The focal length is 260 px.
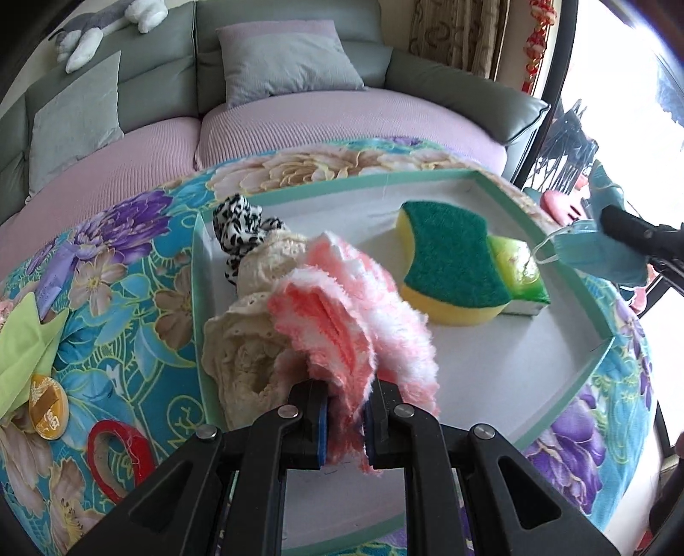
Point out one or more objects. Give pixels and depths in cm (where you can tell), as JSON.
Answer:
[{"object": "lime green cloth", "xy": [22, 342]}, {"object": "mask", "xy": [599, 252]}, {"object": "red ring", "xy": [118, 458]}, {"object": "cream lace cloth", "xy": [248, 355]}, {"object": "tablecloth", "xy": [141, 274], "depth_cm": 17.6}]

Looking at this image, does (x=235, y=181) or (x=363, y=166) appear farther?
(x=363, y=166)

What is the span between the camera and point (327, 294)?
9.0 centimetres

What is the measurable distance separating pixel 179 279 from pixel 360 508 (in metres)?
0.20

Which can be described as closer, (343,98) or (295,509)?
(295,509)

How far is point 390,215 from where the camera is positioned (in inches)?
8.83

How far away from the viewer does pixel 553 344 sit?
0.16m

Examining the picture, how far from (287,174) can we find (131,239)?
0.19 metres

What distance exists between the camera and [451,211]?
0.19 metres

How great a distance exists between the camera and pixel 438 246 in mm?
165

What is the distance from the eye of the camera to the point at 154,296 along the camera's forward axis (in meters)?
0.17

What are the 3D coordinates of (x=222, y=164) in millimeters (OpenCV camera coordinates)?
(-156, -172, 291)

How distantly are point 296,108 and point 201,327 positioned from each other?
0.52m

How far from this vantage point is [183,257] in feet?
0.62

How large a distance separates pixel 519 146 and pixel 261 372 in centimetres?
92.2

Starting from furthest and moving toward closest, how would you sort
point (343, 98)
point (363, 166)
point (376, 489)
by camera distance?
1. point (343, 98)
2. point (363, 166)
3. point (376, 489)

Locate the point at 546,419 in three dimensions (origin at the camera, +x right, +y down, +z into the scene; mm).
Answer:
(140, 85, 122)

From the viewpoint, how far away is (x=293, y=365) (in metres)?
0.10
